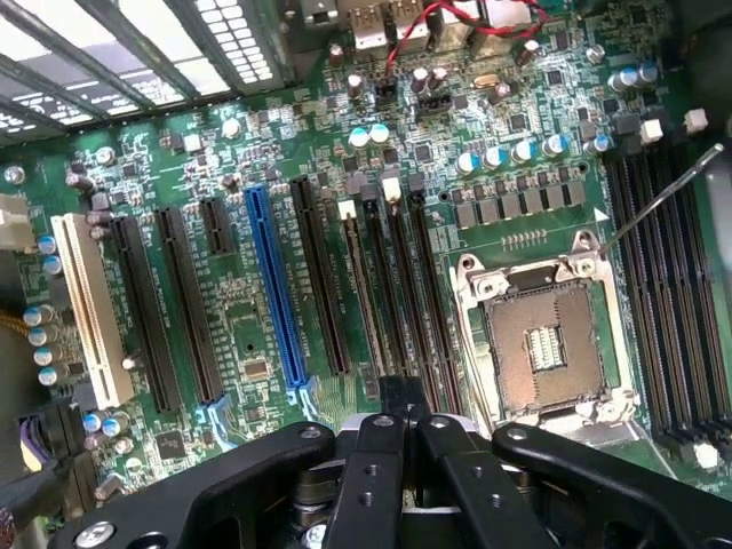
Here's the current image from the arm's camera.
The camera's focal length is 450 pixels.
The depth of the spot at (649, 240) is 205 mm.
In terms of distance to the camera, between the spot at (198, 498) and the spot at (635, 61) the larger belongs to the spot at (635, 61).
As for the spot at (64, 516) and the spot at (113, 54), the farther away is the spot at (64, 516).
The distance from the camera to the spot at (321, 317) is 198 mm.
Between the spot at (198, 498) and the spot at (64, 516), the distance is 155 mm.
The depth of the spot at (213, 196) is 206 mm.
